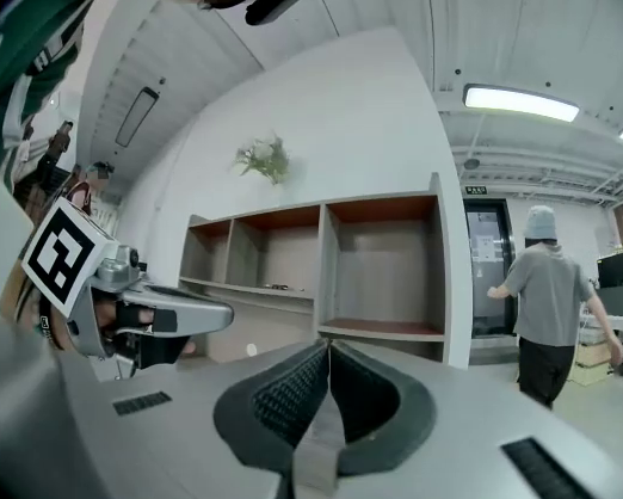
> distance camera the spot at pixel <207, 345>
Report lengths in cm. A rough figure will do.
~70 cm
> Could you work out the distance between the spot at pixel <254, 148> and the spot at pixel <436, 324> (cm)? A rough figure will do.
~71 cm
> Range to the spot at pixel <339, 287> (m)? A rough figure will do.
~0.48 m
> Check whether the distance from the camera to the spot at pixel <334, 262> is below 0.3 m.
no
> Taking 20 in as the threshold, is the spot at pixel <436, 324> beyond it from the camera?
no
